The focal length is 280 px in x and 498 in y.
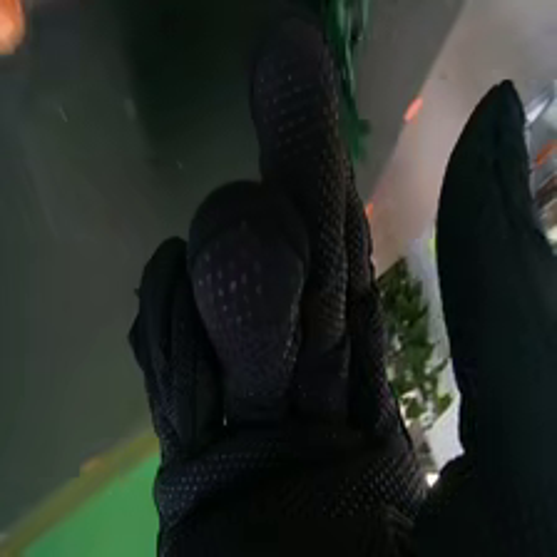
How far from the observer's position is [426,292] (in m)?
2.78

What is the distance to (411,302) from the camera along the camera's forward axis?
2.72 meters

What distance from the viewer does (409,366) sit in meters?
2.62

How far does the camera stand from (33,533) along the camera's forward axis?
1.183ft
